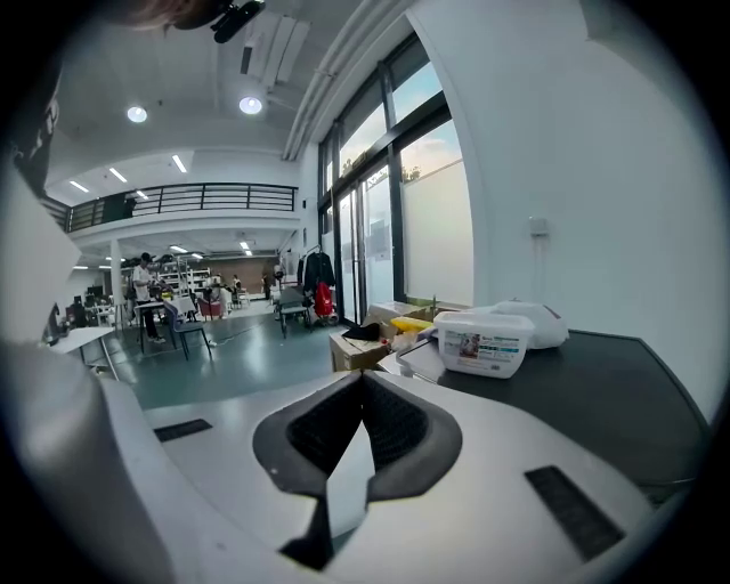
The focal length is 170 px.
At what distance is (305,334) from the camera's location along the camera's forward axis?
2.891 meters

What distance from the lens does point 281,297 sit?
9.555ft

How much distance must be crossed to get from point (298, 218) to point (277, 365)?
4335 millimetres

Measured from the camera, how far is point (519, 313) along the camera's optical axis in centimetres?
31.0

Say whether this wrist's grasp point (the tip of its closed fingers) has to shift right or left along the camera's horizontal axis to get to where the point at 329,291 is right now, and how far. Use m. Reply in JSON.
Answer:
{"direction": "left", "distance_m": 0.609}

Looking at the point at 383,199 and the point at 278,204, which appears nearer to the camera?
the point at 383,199

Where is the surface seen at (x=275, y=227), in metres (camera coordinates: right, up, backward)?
(-2.546, 1.703, -4.597)

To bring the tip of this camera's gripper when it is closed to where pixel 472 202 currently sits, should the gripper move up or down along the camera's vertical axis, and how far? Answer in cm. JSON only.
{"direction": "up", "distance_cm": 55.7}

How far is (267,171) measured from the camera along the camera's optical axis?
4.407 meters

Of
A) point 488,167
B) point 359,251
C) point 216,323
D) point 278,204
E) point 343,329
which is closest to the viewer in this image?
point 488,167

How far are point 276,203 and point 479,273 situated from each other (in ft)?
17.878

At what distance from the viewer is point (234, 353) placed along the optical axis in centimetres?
213.3

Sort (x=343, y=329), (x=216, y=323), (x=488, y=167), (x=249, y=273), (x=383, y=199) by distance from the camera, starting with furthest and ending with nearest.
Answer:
(x=249, y=273)
(x=216, y=323)
(x=343, y=329)
(x=383, y=199)
(x=488, y=167)

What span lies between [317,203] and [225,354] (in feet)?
12.511

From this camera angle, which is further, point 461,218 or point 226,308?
point 226,308

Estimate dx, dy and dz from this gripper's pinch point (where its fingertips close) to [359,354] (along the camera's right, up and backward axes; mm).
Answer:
(-10, -416, -1022)

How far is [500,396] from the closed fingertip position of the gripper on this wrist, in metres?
0.247

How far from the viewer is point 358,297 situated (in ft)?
8.874

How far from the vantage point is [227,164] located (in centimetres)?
368.2

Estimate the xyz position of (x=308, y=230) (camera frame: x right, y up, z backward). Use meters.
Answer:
(-1.337, 1.359, -4.067)

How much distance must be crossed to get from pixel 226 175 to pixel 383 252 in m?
5.305

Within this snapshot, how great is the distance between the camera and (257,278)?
657.8 cm

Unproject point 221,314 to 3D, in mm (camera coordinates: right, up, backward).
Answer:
(-4372, -894, -4451)

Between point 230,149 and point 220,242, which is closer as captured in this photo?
point 230,149

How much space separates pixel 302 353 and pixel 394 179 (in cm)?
252.9

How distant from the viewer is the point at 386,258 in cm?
213.8

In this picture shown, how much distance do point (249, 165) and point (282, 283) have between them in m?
3.947
